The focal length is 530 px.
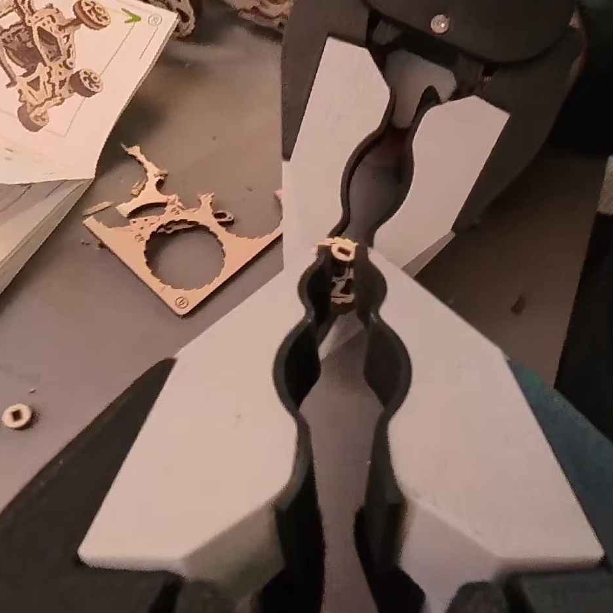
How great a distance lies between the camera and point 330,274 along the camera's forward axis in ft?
0.46

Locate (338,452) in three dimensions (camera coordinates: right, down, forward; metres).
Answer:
(0.013, 0.056, 0.200)

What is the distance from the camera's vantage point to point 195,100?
0.27 meters

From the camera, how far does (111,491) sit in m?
0.07

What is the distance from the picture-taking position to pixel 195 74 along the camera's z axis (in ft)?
0.92

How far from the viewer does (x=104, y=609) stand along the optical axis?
60 mm

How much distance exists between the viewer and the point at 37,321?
0.21 metres

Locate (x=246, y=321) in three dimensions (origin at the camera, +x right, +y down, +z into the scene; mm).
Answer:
(-11, 3, 106)

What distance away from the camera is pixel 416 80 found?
18.3 centimetres

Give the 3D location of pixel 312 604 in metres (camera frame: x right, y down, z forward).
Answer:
(0.003, 0.100, 0.175)

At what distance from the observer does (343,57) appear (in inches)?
6.53

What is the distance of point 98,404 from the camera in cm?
19.7
